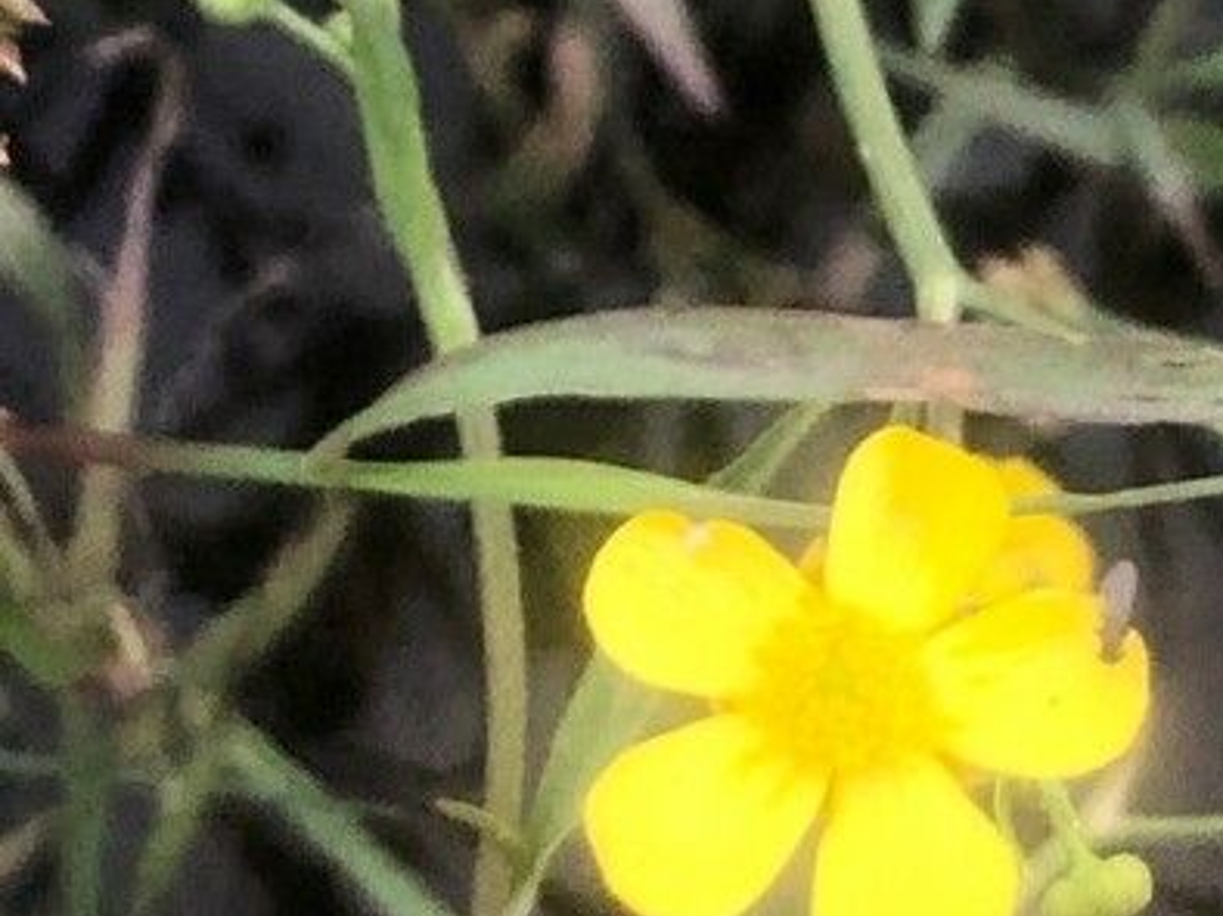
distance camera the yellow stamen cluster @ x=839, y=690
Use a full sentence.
The camera is separated from the yellow stamen cluster @ x=839, y=690 by 0.115 m.
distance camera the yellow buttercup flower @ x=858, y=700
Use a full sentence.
The camera is separated from the yellow buttercup flower @ x=858, y=700 by 0.115 m.
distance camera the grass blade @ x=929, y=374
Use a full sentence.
The camera is separated from the grass blade @ x=929, y=374 by 0.104 m.
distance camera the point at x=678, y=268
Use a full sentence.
The camera is separated from the point at x=678, y=268 by 0.140 m.
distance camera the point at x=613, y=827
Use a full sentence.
The camera is separated from the point at x=613, y=827 by 0.114 m.
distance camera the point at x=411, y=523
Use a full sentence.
The camera is separated from the point at x=411, y=523 by 0.139 m.
